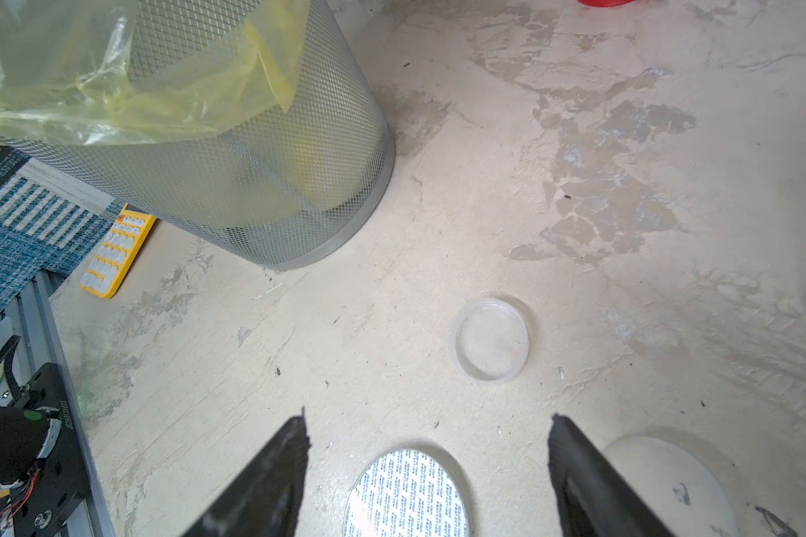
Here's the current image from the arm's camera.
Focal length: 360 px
Input: how far left-right is the pale round lid located at x=664, y=486 relative to the hand
[a] left by 13 centimeters
[b] right by 13 centimeters
Output: [b] right by 13 centimeters
Input: What is the up/down distance the TCP must travel in the tool frame to align with the printed round lid located at x=407, y=508?
[a] down by 16 centimeters
[b] up by 16 centimeters
Output: [a] down by 16 centimeters
Input: How much more must the gripper move forward for its fingers to be level with the pale round lid located at x=664, y=486?
[a] 12 centimeters
[b] 8 centimeters
[c] 6 centimeters
[d] 4 centimeters
Output: [c] 6 centimeters
Input: How far does the hand have to reach forward to get level with the printed round lid located at x=407, y=508?
[a] 13 centimeters
[b] 4 centimeters
[c] 7 centimeters
[d] 2 centimeters
Output: [c] 7 centimeters
Input: Test item: indicate whether the printed round lid located at x=407, y=508 is located left or right of the gripper.
[a] left
[b] right
Output: [a] left
